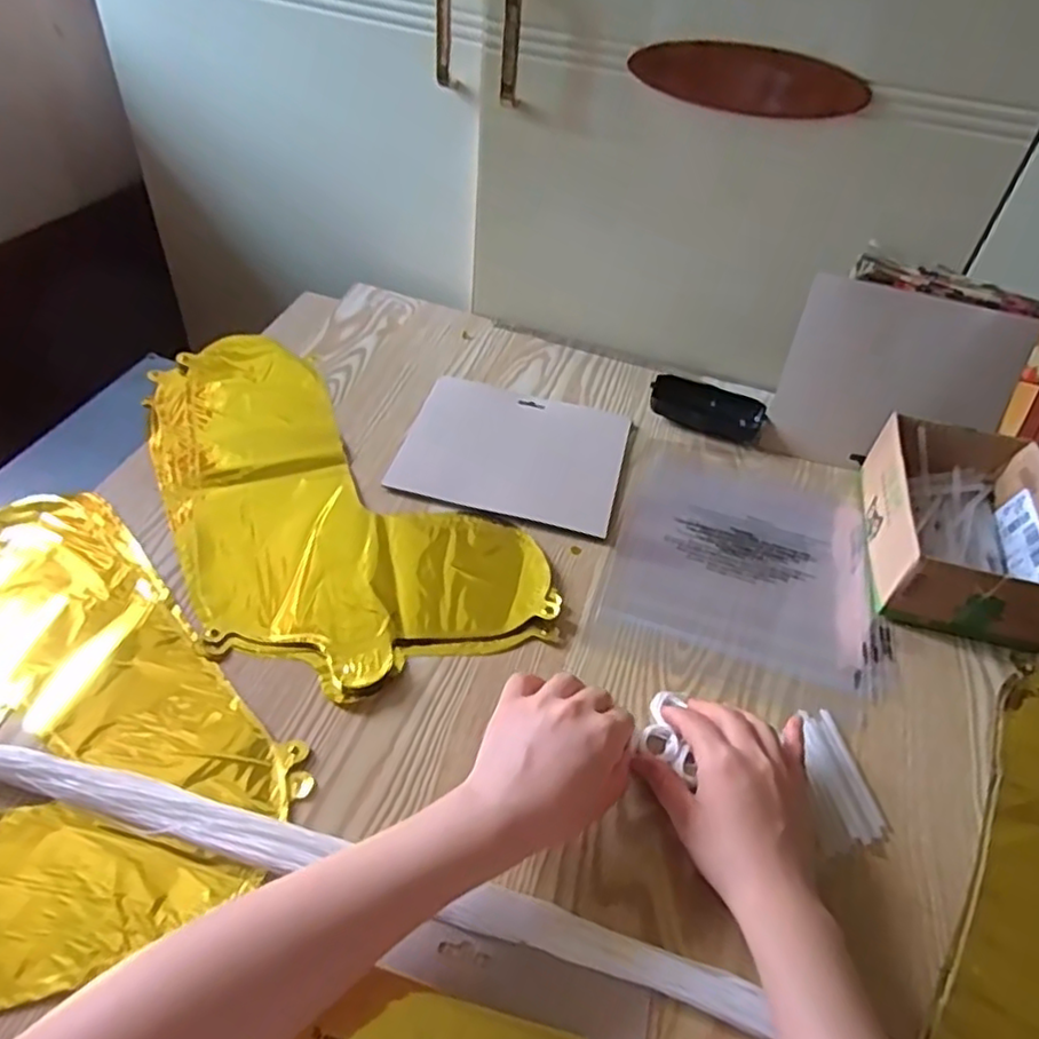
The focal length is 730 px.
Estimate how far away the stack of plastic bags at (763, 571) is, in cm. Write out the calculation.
Edge pixels: (611, 555), (892, 647)
Real size ≈ 24.5 cm
Size in the image = √((892 − 611)² + (647 − 555)²) = 296 px
Depth = focal length × real size ÷ size in the image = 730 × 24.5 ÷ 296 = 60.4 cm
